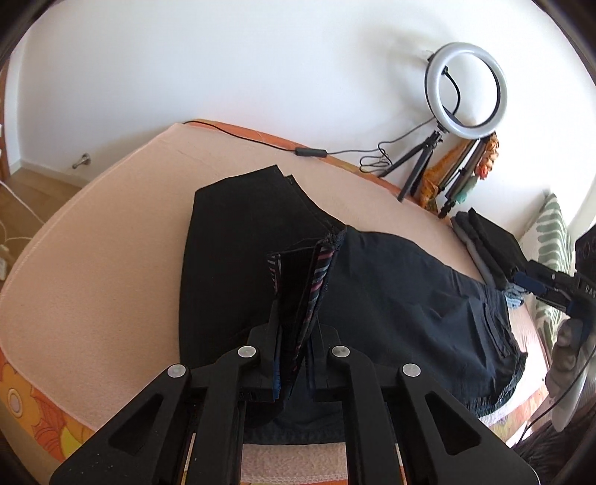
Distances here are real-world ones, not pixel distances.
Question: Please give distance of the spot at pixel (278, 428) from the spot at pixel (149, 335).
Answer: approx 0.106 meters

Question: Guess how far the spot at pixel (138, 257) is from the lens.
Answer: Close to 0.166 meters.

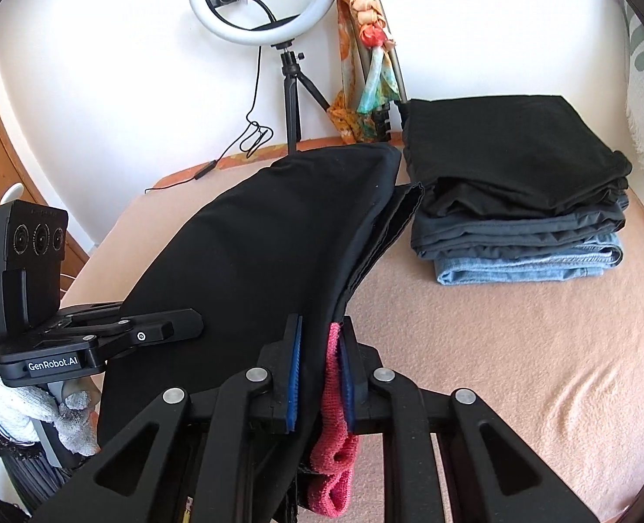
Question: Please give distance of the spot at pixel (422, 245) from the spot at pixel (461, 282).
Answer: approx 0.054 meters

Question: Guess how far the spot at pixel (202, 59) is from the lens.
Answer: Close to 0.408 meters.

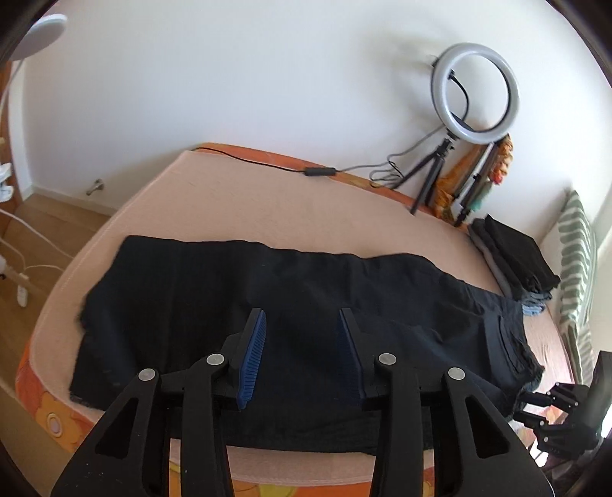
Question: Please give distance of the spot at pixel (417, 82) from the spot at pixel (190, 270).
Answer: approx 0.581 meters

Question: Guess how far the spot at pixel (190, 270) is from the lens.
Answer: Close to 0.223 meters.

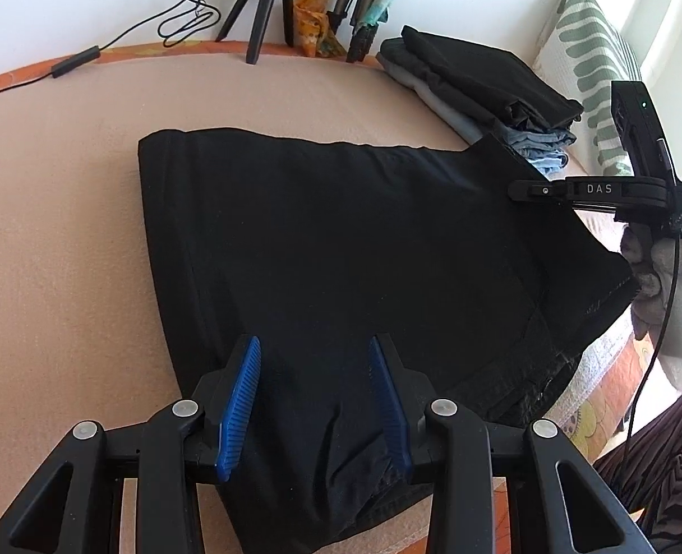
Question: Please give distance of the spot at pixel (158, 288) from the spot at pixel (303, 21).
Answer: approx 0.437 meters

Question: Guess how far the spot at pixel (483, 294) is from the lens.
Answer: Close to 0.210 meters.

